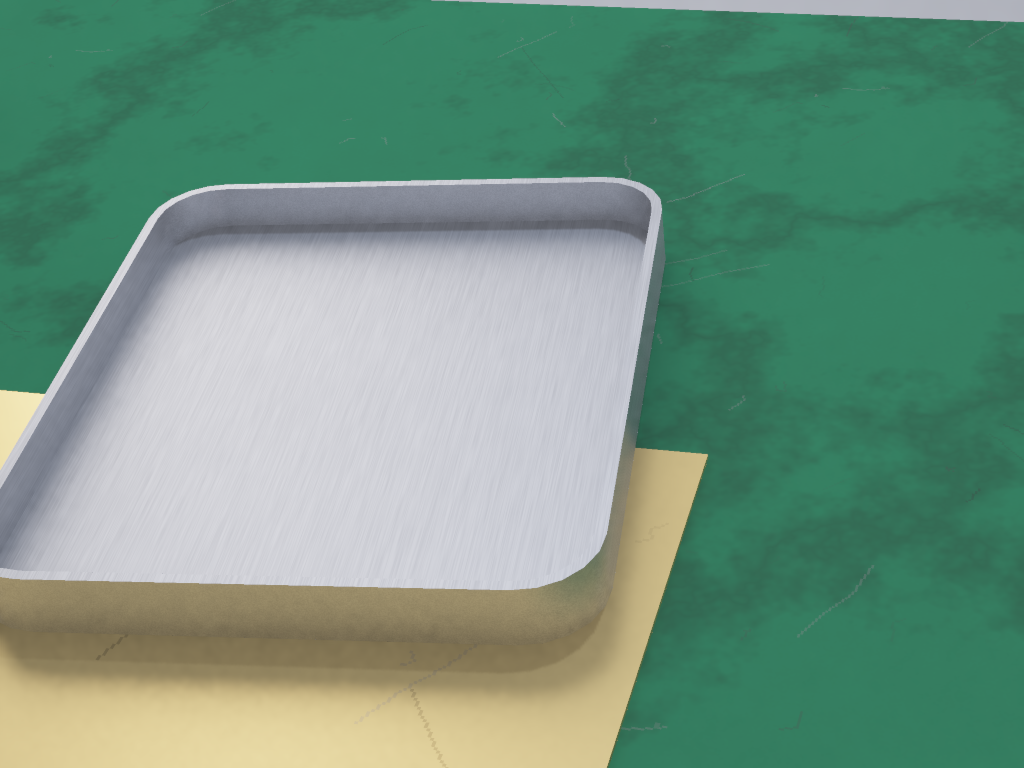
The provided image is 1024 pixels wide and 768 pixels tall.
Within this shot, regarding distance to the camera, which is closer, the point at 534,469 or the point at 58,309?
the point at 534,469

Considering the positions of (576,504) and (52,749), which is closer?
(52,749)

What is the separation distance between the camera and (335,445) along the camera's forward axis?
394 millimetres

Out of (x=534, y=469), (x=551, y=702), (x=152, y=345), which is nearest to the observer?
(x=551, y=702)

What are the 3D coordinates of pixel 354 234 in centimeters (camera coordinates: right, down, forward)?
(-3.9, -3.7, 46.4)

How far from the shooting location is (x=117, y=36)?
58.9cm

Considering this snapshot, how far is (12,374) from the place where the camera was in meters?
0.437

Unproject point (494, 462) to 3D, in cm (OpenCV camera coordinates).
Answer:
(-0.4, 1.6, 38.3)

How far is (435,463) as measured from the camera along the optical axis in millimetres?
385

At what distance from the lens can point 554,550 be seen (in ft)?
1.177

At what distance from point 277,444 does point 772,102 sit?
185 mm

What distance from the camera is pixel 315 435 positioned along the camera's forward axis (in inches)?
15.65

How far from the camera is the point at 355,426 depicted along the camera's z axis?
0.399 meters

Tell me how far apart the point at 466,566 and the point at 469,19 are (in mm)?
258

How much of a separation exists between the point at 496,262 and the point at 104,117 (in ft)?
0.518

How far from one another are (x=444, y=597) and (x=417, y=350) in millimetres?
94

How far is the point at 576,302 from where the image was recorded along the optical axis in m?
0.428
